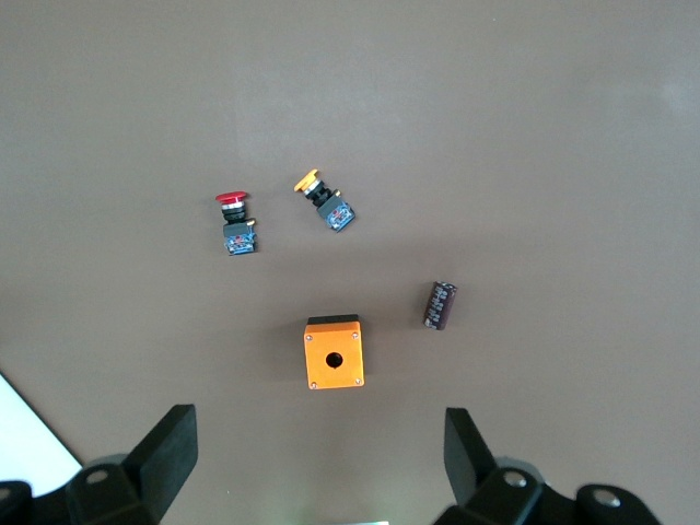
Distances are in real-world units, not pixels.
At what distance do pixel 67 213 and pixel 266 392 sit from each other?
364 millimetres

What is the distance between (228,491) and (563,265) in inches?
23.87

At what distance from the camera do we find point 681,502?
26.62 inches

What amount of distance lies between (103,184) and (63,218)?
0.239ft

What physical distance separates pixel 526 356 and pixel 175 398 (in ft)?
1.699

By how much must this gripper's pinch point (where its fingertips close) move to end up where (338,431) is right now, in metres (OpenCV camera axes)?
(-0.011, 0.192, 0.472)

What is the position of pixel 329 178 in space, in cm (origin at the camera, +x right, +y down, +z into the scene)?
(-3.0, -11.2, 55.4)

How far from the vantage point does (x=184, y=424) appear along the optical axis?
13.8cm

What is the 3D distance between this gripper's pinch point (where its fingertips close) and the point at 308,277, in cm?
42.4

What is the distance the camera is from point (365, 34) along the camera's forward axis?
0.516 meters

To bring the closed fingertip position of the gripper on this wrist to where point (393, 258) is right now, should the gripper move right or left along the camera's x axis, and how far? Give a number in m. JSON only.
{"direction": "right", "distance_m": 0.066}

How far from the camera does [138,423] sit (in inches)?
24.62

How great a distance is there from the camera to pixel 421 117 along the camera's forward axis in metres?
0.539

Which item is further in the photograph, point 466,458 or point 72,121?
point 72,121

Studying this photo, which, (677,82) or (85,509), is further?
(677,82)

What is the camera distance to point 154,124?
534 millimetres

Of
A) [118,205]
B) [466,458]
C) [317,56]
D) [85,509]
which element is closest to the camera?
[85,509]

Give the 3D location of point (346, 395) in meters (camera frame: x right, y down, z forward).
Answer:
(-0.010, 0.193, 0.623)

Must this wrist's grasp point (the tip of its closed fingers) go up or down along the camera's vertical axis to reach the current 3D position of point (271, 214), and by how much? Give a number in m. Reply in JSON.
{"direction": "up", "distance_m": 0.125}

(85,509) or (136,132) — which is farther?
(136,132)

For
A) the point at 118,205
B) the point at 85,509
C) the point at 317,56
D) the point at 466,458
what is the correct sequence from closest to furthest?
the point at 85,509
the point at 466,458
the point at 317,56
the point at 118,205

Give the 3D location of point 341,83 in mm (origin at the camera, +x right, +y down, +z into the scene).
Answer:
(-14, -226, 528)

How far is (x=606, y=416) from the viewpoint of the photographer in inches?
25.17

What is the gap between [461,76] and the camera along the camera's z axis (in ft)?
1.736

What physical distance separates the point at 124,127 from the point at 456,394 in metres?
0.584

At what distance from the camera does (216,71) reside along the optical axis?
1.714 ft

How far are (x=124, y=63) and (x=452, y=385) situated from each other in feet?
2.015
